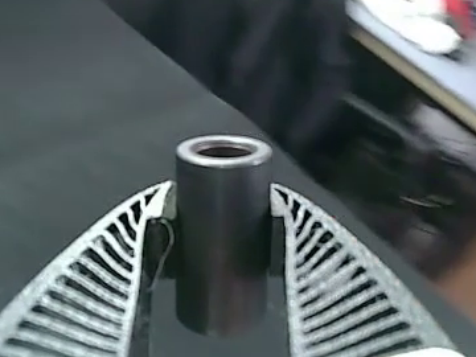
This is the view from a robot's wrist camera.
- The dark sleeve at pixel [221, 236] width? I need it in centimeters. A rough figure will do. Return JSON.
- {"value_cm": 2}
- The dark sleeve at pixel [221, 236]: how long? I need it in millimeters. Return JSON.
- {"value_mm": 43}
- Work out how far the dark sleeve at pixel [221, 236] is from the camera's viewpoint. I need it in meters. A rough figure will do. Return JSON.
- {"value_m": 0.12}
